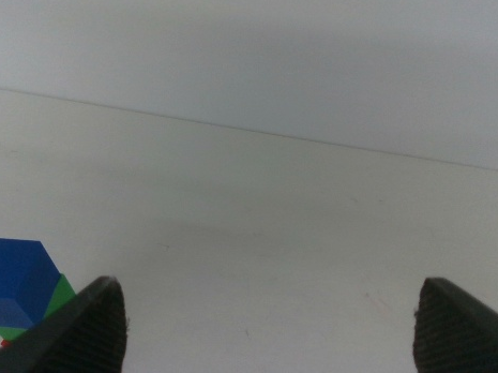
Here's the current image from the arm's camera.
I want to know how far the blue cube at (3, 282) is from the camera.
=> Approx. 37.2 cm
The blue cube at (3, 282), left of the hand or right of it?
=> Left
